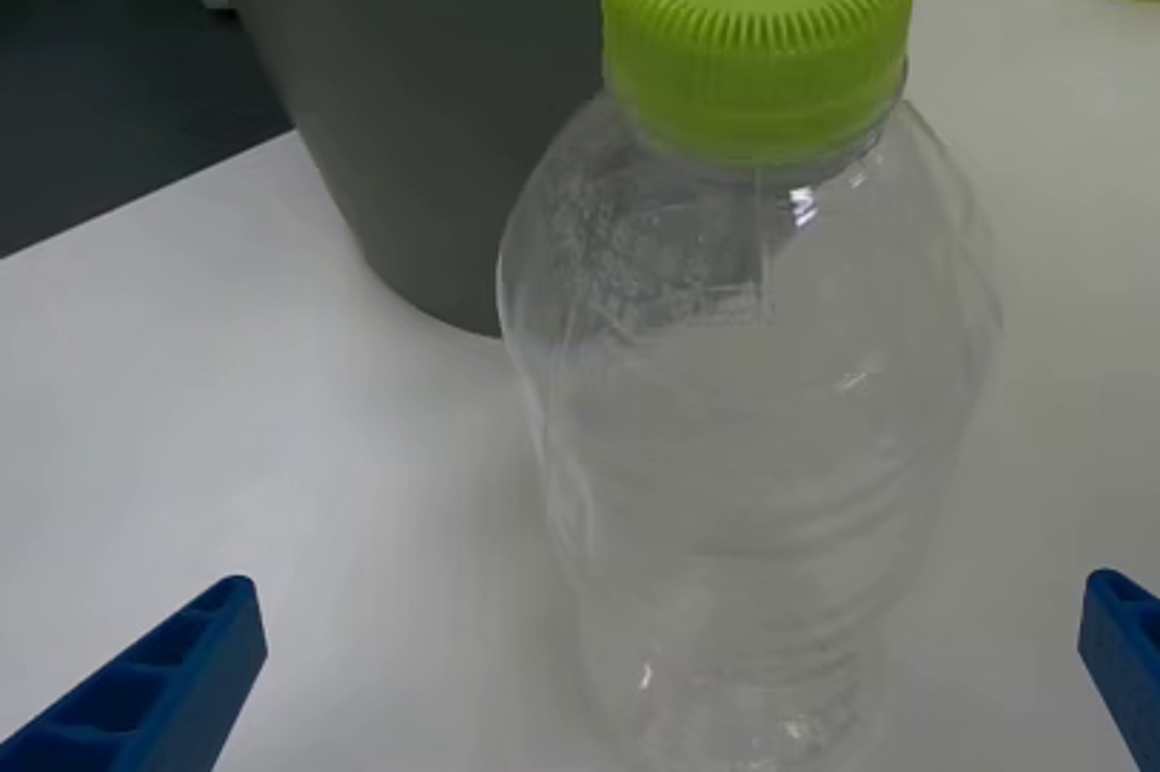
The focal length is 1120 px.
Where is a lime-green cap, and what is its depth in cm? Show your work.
Location: (711, 12)
Edges: (605, 15), (907, 15)
Apparent span = 907 - 605 = 302 px
Physical span ≈ 2.8 cm
Distance = focal length · physical span / apparent span = 1120 · 2.8 / 302 = 10.4 cm
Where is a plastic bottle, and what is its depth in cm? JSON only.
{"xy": [748, 334], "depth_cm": 12.6}
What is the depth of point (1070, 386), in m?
0.321
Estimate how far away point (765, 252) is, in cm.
12.0
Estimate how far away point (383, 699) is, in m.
0.267
